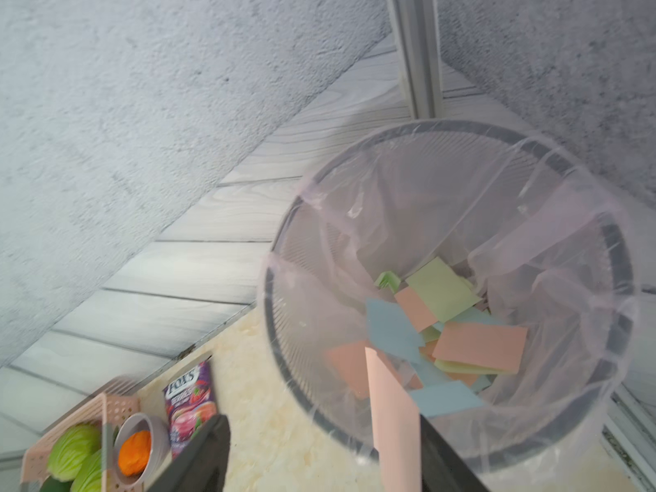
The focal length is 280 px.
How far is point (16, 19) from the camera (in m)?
0.219
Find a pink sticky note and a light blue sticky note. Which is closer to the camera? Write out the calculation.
Pink sticky note: at (473, 343), depth ~ 27.9 cm
Light blue sticky note: at (383, 313), depth ~ 32.3 cm
Depths: 27.9 < 32.3
Closer to the camera: pink sticky note
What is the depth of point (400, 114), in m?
0.369
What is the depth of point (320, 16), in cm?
29.5
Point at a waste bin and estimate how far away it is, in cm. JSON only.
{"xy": [476, 195], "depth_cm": 23.8}
